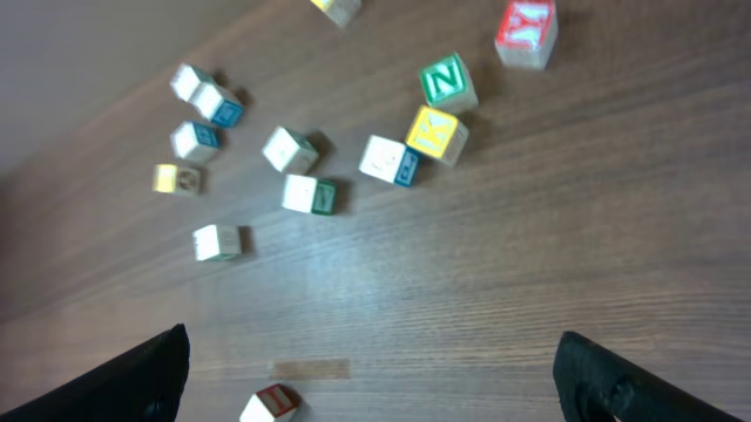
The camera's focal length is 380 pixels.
jaw tips to the pale wooden cube located at (290, 152) forward along the gripper's axis - 9.8 inches
the pale wooden cube located at (290, 152) lateral position vs fingertips - Left: 2.9 inches
hand-cam up/down offset from the gripper's centerline to the yellow cube located at (439, 134) - Up: 0.4 inches
the green-faced cube located at (447, 81) sideways correction - Right: 2.0 inches
the yellow cube located at (439, 134) lateral displacement from the fingertips - Right: 1.8 inches
